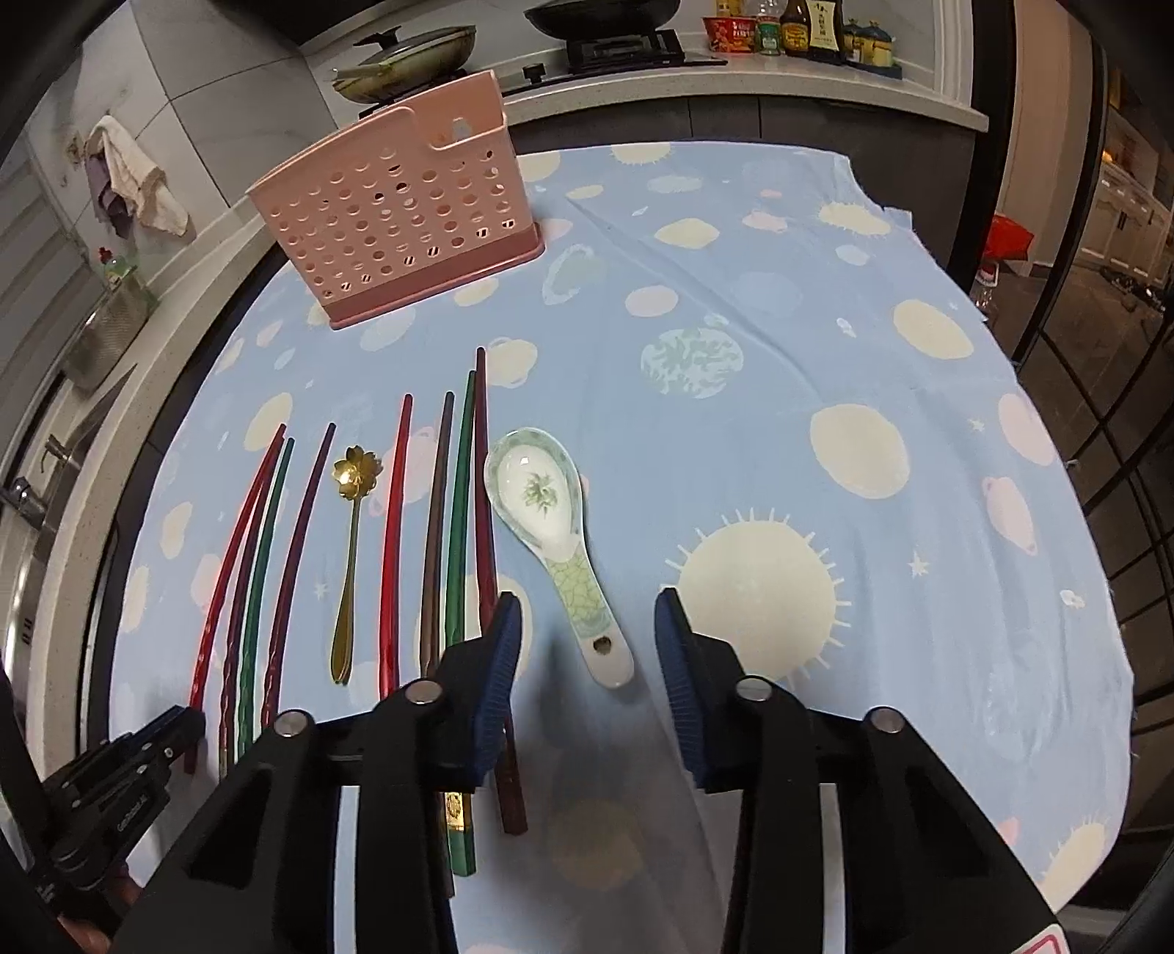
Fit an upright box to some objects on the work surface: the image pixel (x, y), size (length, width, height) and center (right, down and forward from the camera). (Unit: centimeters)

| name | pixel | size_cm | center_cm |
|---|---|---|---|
| white ceramic spoon | [532, 482] | [11.1, 3.6, 2.1] | [-0.9, 2.4, 16.6] |

